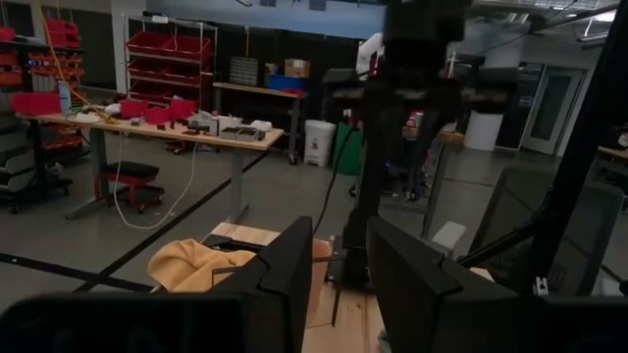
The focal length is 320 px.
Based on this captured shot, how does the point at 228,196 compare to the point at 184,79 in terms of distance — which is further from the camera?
the point at 184,79

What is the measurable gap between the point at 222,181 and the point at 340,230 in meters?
1.665

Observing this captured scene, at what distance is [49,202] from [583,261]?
3.791m

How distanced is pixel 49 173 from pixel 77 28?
1.817 m

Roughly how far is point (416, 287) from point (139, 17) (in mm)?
6181

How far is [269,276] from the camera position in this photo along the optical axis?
0.215 ft

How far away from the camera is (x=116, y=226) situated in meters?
2.547

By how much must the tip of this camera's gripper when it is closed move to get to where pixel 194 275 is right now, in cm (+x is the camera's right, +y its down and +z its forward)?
(-24.7, 16.7, 50.8)

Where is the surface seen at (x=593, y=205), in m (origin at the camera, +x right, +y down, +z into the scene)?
(1.223, 0.114, 1.387)

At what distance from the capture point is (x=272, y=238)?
0.884m

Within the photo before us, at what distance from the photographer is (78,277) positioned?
75.78 inches

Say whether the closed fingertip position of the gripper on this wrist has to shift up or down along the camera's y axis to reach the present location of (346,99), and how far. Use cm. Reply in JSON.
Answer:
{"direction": "up", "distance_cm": 10.9}

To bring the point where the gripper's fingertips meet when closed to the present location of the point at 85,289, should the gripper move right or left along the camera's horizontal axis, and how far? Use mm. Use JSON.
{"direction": "left", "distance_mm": 1360}

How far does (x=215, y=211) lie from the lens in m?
3.016

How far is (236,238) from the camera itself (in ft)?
2.821

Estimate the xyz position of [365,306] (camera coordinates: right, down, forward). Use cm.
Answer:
(10.4, 26.7, 66.7)

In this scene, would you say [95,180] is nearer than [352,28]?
Yes

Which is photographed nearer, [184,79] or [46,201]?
[46,201]

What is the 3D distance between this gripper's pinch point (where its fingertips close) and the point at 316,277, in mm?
533

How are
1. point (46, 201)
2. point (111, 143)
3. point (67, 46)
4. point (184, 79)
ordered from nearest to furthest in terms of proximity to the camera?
point (46, 201), point (67, 46), point (111, 143), point (184, 79)

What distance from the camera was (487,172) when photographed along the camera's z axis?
5.158 m

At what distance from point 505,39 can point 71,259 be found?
6524 mm

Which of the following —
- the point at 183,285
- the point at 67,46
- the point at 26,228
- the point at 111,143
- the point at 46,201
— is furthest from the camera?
the point at 111,143

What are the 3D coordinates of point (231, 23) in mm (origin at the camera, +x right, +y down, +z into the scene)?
(-1383, -2547, 5134)

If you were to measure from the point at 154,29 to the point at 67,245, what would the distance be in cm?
392.9

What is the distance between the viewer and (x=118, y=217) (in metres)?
2.685

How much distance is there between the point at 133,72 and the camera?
4952mm
